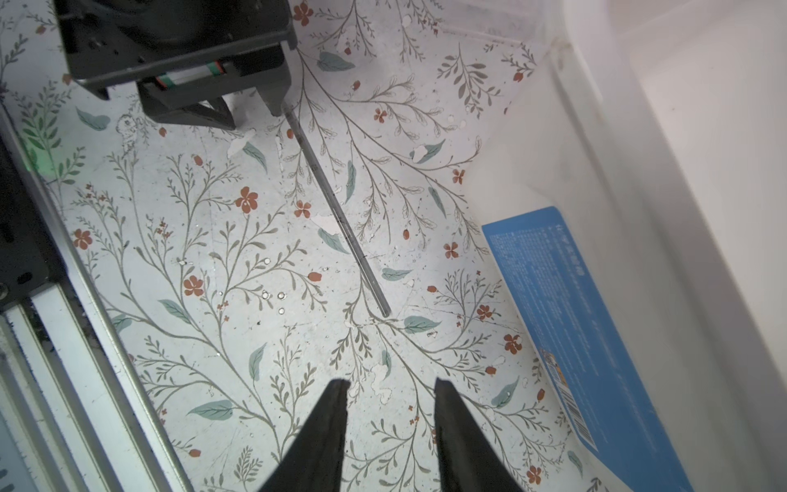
Which side of the white tub at (638, 191) would you tap to send it away from the middle of the picture, right or left?
A) left B) right
A) left
Swinging the camera right or left would put the white tub at (638, 191) farther from the centre of view. Which is it?
A) left B) right
A) left
